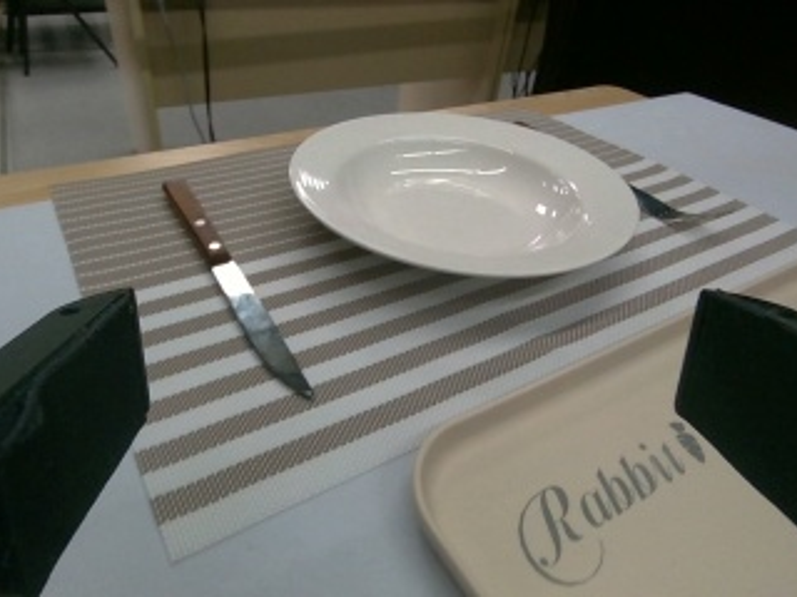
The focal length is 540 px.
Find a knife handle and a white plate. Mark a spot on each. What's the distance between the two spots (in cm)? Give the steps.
Knife handle: pixel (175, 187), depth: about 35.5 cm
White plate: pixel (462, 192), depth: about 38.1 cm
Difference in the image plane: about 19.4 cm
Depth difference = 38.1 - 35.5 = 2.6 cm
Total distance = sqrt(difference in the image plane^2 + depth difference^2) = sqrt(19.4^2 + 2.6^2) = 19.6 cm
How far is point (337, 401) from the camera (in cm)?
23.5
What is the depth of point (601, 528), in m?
0.19
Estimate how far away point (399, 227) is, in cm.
33.8
